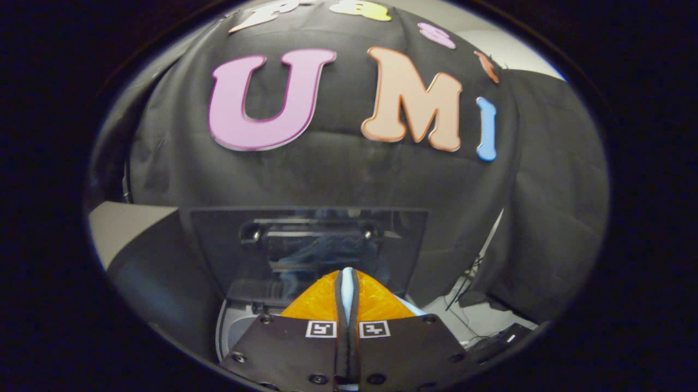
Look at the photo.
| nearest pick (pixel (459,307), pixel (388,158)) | Pixel (388,158) |
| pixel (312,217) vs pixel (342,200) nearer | Pixel (312,217) |
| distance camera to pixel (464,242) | 602 mm |
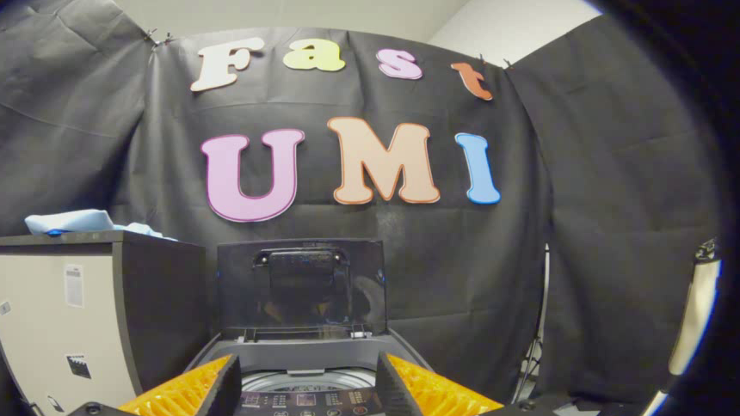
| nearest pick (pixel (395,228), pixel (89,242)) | Pixel (89,242) |
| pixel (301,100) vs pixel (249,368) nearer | Pixel (249,368) |
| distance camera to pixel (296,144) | 775 mm |
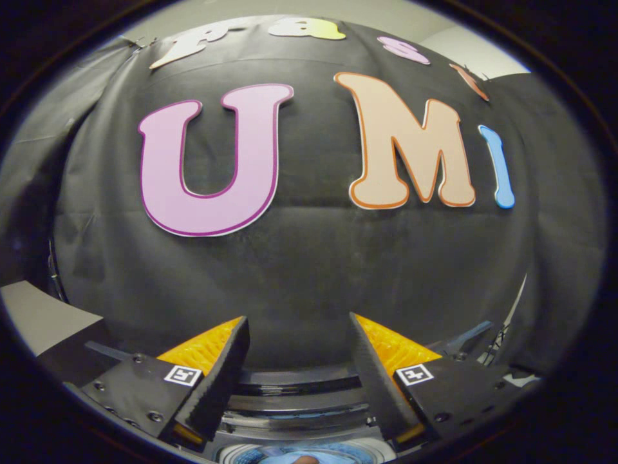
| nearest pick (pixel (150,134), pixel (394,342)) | Pixel (394,342) |
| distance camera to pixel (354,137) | 319 mm |
